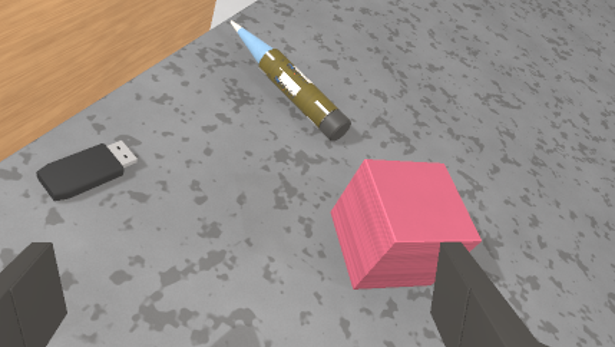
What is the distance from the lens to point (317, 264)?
24.2cm

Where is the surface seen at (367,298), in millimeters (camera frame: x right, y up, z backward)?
(29, -62, -240)

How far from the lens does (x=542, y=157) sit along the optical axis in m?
0.371

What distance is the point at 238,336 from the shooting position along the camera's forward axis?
205mm

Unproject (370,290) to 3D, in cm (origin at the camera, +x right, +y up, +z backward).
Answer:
(3.1, -5.8, -24.3)

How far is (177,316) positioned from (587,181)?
1.030 feet

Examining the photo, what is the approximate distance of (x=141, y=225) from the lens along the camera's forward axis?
0.223 metres

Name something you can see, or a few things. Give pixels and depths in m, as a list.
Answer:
- marker (297, 86): 0.303 m
- cube (399, 222): 0.215 m
- plug (85, 169): 0.223 m

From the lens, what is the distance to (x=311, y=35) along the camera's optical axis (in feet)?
1.222

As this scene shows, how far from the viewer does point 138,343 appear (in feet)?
0.622

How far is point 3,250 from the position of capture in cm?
19.4

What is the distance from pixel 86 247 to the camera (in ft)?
0.680
